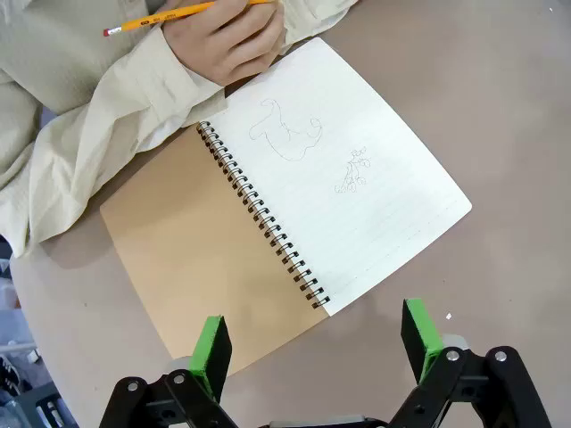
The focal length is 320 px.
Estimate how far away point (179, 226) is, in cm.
26.7
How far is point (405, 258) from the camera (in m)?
0.231
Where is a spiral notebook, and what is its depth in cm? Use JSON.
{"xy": [286, 204], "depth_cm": 25.2}
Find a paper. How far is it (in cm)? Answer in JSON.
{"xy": [355, 191], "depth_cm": 24.4}
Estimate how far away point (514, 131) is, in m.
0.225
